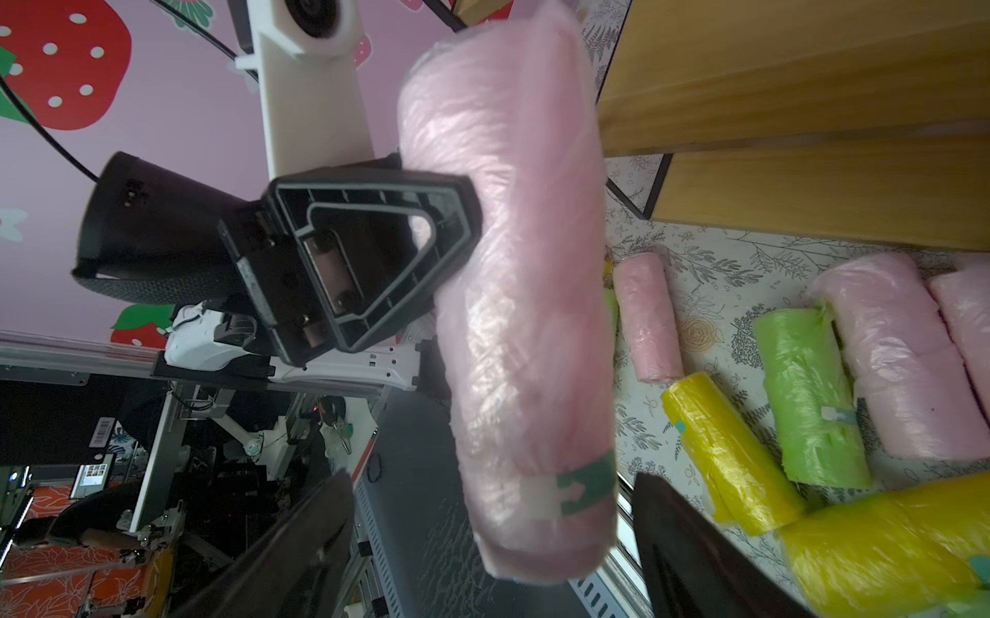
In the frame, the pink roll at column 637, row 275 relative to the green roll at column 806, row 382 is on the left.
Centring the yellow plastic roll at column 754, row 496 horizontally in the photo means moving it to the left.
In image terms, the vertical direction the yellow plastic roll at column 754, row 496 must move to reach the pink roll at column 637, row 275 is up.
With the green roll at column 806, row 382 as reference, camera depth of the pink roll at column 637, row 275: farther.
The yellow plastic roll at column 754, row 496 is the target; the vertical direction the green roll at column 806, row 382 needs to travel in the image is down.
